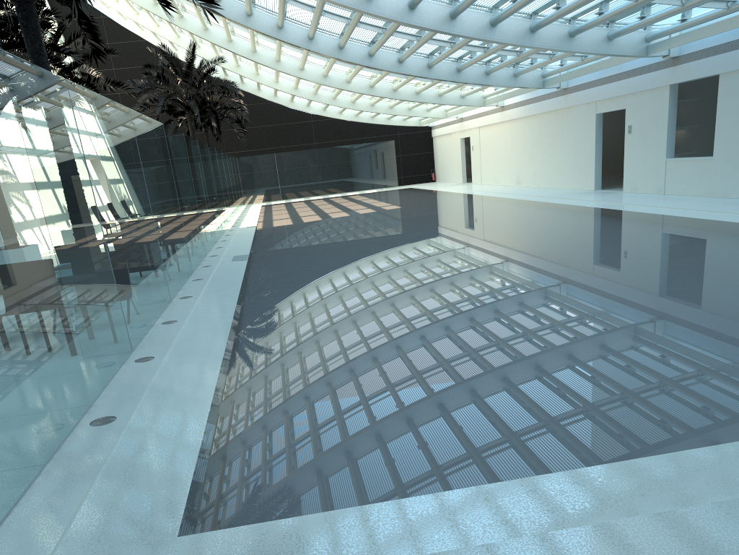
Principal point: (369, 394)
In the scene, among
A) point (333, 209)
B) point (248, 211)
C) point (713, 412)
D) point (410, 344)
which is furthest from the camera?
point (248, 211)

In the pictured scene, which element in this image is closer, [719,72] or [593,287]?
[593,287]

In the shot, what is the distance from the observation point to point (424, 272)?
9703 millimetres

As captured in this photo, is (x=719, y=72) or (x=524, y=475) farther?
(x=719, y=72)

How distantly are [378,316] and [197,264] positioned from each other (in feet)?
22.4

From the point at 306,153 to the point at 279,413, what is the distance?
3499 centimetres

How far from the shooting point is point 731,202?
13.4 meters

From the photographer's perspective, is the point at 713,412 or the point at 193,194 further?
the point at 193,194

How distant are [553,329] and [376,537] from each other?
3.70m

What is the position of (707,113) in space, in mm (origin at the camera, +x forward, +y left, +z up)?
(17589, -9452, 7843)

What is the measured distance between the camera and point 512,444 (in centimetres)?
379

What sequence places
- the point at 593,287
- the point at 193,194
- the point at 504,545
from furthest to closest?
the point at 193,194
the point at 593,287
the point at 504,545

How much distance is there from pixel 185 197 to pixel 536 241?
6.92m

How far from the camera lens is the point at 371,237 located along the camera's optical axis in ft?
48.9

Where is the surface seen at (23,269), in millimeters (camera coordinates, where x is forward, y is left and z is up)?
(4242, 2333, 841)

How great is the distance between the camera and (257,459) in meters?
3.98

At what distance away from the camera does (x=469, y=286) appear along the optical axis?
8.31 m

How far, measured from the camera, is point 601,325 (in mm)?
5954

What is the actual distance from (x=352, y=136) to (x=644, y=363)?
120 ft

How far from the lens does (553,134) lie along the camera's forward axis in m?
22.4

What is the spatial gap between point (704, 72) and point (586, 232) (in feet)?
20.0

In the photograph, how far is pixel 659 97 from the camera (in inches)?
636

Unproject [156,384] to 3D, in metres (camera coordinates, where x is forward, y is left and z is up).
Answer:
(5.63, 1.90, 0.10)
